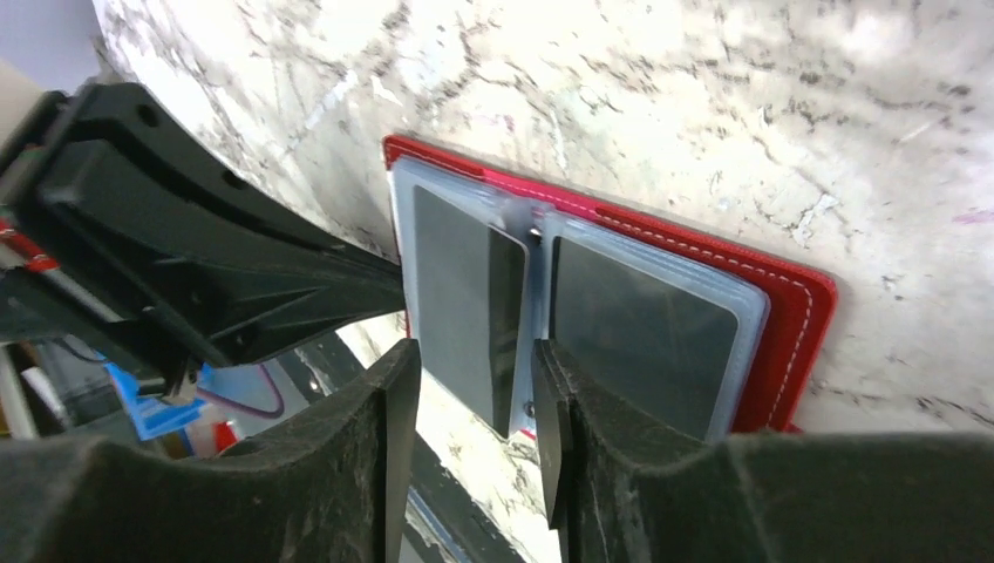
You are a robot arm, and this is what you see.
Input: how far sideways is the card holder seen at column 798, row 287 from the tool tip
Tell me briefly.
Output: Approximately 6.9 centimeters to the right.
